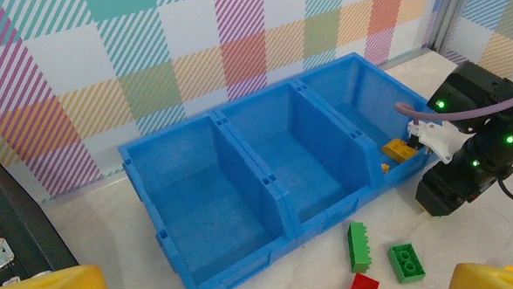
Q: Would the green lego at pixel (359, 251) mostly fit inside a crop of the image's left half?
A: no
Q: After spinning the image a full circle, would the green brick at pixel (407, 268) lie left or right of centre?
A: right
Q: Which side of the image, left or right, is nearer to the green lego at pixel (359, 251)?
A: right
